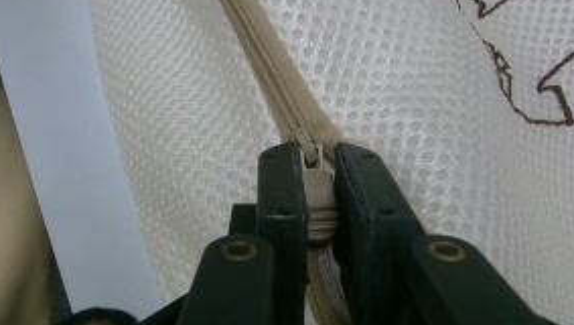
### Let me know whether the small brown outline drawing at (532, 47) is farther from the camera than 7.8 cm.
Yes

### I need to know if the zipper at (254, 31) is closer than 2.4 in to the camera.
No

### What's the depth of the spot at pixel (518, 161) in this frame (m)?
0.135 m

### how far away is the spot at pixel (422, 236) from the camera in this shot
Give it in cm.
7.4 cm

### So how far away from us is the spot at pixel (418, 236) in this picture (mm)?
76 mm

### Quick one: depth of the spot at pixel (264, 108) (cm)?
11.0 cm

